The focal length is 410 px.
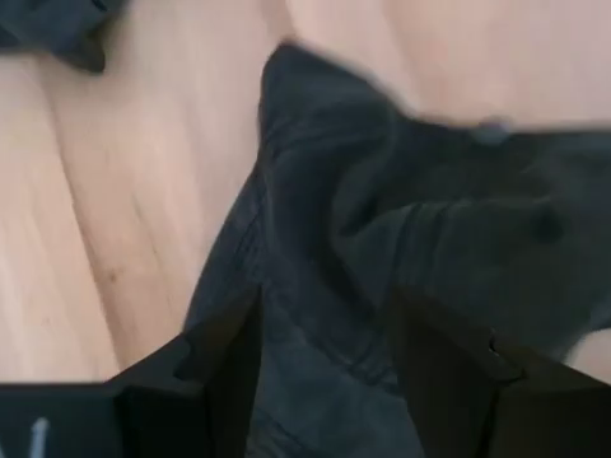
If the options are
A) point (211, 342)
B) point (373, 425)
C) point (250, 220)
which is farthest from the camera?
point (250, 220)

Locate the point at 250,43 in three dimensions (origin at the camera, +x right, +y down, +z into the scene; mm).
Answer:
(-29, -98, 217)

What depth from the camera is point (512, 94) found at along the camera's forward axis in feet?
0.693

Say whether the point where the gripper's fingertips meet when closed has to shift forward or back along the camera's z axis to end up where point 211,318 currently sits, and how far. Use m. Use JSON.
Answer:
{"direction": "back", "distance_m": 0.027}

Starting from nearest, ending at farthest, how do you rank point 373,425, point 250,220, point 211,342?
1. point 211,342
2. point 373,425
3. point 250,220

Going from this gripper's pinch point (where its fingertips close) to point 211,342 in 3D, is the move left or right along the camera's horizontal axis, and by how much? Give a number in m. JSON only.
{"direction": "left", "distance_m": 0.022}

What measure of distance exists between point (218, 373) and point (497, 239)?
6.43 inches

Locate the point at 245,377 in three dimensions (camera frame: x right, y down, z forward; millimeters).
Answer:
(-12, 30, 81)

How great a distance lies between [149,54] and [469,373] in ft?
0.721

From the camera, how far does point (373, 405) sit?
0.181 meters

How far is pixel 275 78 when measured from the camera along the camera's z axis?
0.683ft

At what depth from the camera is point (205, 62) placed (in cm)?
21.6

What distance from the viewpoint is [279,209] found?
7.49 inches

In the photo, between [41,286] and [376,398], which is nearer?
[376,398]

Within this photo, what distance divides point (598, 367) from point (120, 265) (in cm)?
23.4

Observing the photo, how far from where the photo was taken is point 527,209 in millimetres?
190

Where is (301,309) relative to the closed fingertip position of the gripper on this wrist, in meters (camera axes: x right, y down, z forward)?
(-0.008, 0.017, 0.078)

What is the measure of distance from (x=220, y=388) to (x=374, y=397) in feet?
0.439

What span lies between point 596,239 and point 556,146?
0.047 m

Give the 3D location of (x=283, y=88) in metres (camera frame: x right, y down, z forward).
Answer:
(-0.011, -0.070, 0.205)

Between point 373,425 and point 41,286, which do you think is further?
point 41,286

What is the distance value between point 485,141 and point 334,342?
0.121 m

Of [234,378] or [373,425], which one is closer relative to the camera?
[234,378]

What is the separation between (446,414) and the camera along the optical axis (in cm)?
7.5

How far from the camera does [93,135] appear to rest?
0.212 metres

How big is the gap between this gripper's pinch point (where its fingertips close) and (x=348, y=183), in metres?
0.096

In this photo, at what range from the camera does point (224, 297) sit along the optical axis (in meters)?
0.197
